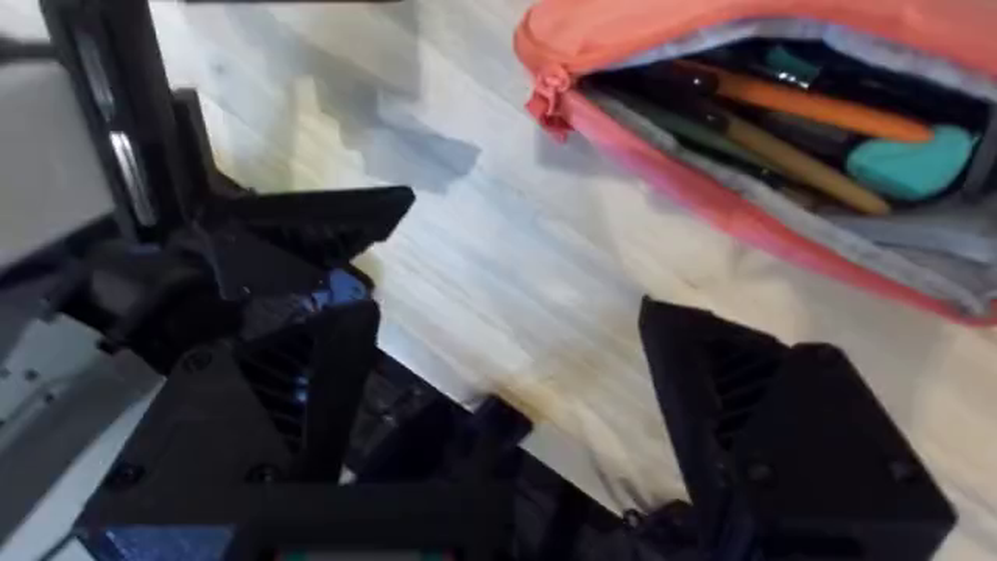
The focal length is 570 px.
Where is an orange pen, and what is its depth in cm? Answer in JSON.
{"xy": [810, 106], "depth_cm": 23.4}
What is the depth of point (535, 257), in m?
0.38
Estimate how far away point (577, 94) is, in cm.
21.3
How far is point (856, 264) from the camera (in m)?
0.22
